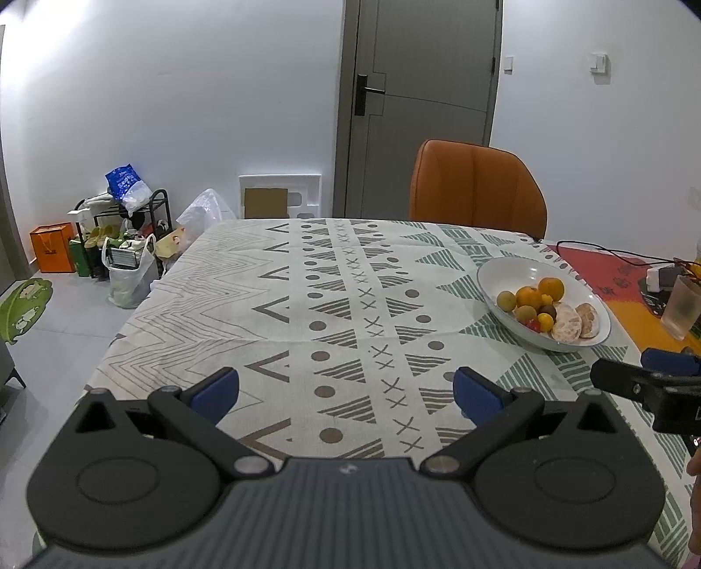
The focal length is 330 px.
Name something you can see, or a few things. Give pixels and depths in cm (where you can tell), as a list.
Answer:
- patterned tablecloth (281, 307): 37.4 cm
- cloudy plastic cup (681, 307)

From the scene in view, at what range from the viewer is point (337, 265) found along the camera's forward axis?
47.4 centimetres

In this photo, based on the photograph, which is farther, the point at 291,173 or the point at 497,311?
the point at 291,173

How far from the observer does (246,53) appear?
1.310 m

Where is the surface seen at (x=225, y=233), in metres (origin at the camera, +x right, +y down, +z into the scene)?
(-0.223, -0.109, 0.559)

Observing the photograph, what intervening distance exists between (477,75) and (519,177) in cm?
106.8

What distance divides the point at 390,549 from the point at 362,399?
24.6 cm

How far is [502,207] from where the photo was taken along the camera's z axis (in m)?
0.903

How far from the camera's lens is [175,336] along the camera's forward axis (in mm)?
322

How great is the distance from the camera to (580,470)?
0.047 meters

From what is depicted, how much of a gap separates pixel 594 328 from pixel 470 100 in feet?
5.557

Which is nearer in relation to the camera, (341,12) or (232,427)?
(232,427)

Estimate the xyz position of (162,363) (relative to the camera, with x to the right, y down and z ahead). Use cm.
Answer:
(-18.8, 7.2, 28.6)

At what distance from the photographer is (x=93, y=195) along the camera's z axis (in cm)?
157.7

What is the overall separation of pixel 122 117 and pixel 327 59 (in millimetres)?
1237

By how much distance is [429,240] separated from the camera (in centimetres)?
56.7

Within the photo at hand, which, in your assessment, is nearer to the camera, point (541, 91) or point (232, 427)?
point (232, 427)

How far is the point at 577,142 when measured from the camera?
0.963 meters
